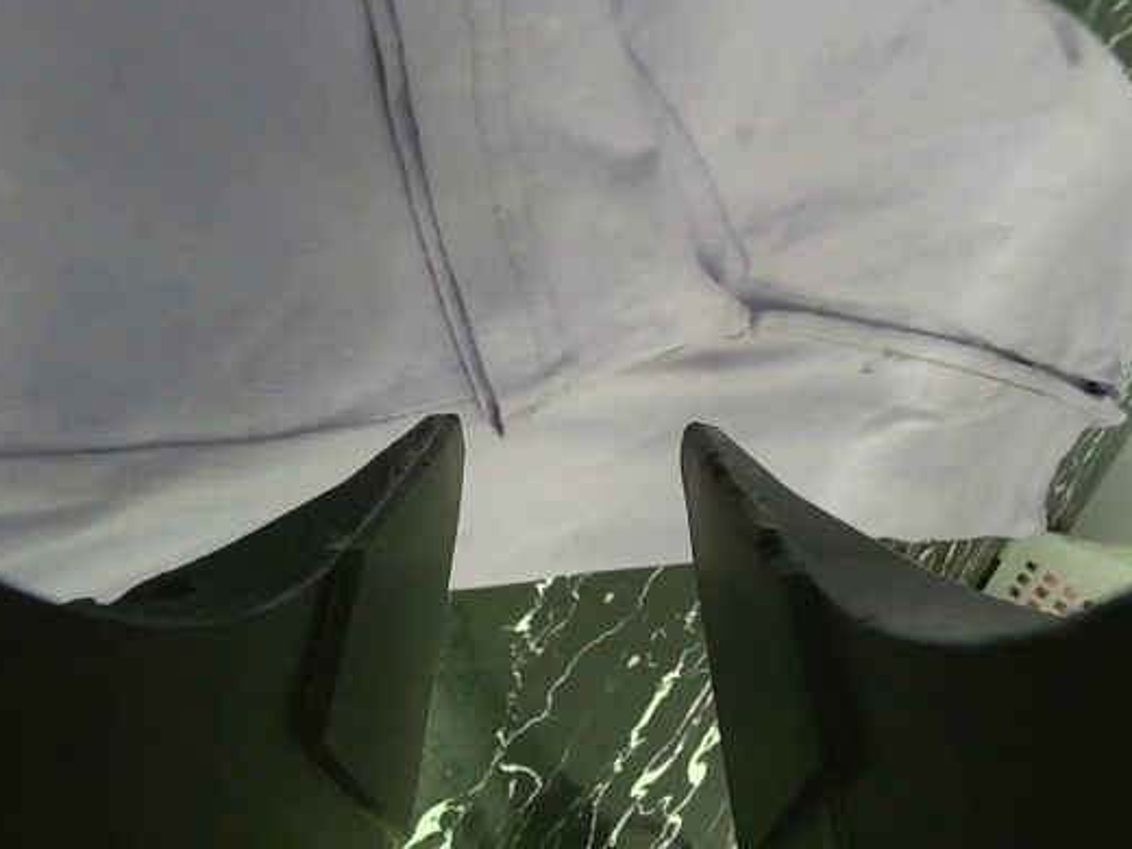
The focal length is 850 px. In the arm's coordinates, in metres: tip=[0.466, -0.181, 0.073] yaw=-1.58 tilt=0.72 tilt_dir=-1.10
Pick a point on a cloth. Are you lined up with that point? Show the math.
Cloth: pixel (586, 131)
Going straight down, the gripper lands at: (414, 313)
Error right in the image ≈ 0.044 m
Error up in the image ≈ 0.033 m
Image right, in the arm's axes = (cos(yaw), sin(yaw)) = (cos(-1.58), sin(-1.58)) = (-0.009, -1.000)
Image up, in the arm's axes = (-sin(yaw), cos(yaw)) = (1.000, -0.009)
Move = error right × image right + error up × image up = 0.044 × (-0.009, -1.000) + 0.033 × (1.000, -0.009) = (0.033, -0.044) m
Target = tip + move = (0.466, -0.181) + (0.033, -0.044) = (0.499, -0.225) m
Length of the move = √(0.033² + (-0.044)²) = 0.055 m
Lined up (within 0.02 m)? 0.055 ≥ 0.02, so no
